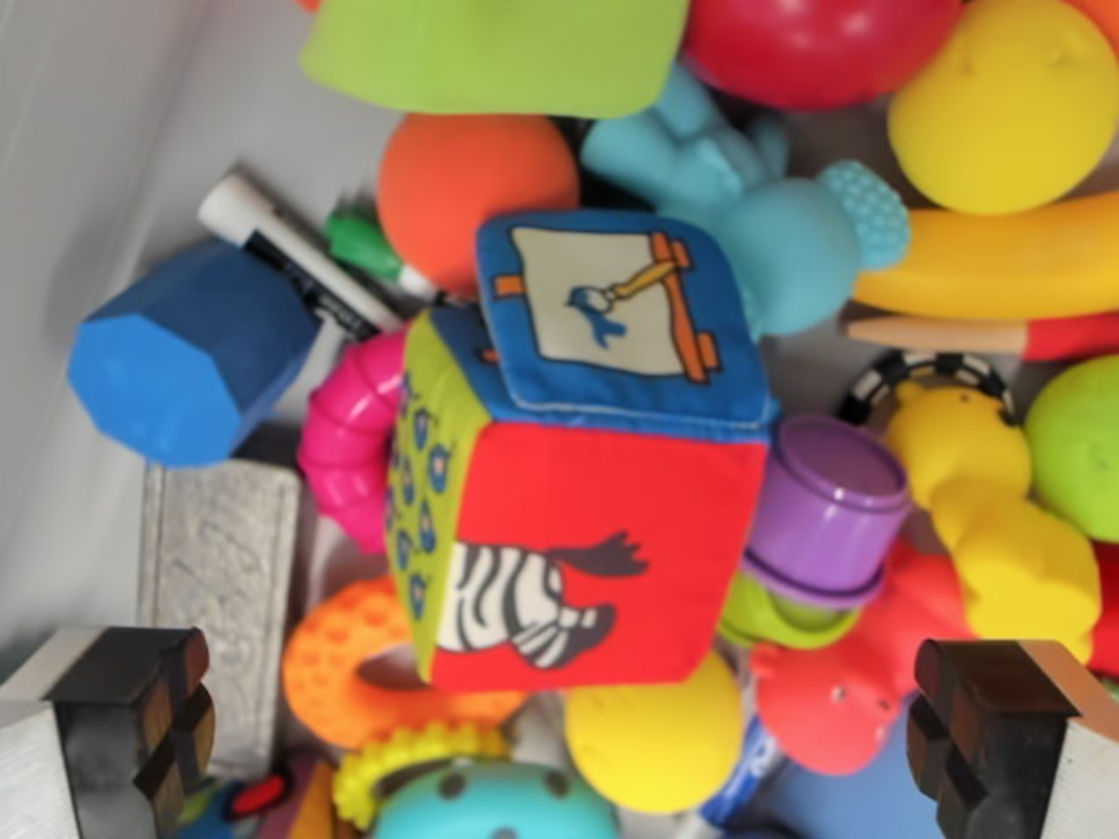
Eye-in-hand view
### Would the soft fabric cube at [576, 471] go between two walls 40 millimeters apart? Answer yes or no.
no

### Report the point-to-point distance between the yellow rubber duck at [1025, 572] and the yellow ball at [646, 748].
127 millimeters or so.

